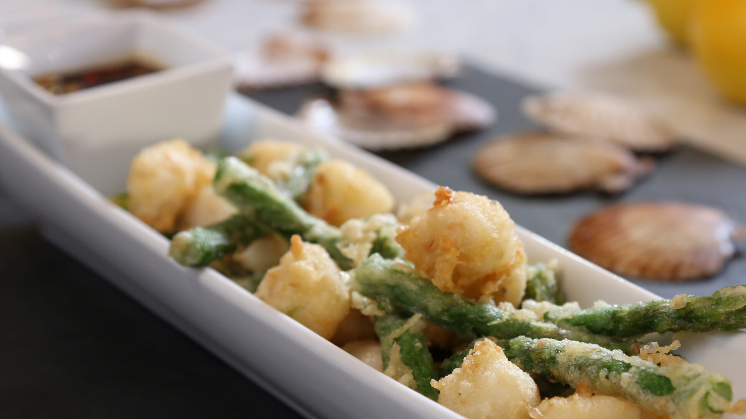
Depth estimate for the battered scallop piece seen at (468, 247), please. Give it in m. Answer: 0.347
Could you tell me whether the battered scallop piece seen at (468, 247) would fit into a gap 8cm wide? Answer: yes
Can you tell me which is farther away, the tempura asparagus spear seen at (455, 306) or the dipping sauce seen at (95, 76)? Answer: dipping sauce
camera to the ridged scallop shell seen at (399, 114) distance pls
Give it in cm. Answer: 56.8
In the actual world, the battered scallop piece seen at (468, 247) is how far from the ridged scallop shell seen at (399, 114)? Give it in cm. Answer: 23.1
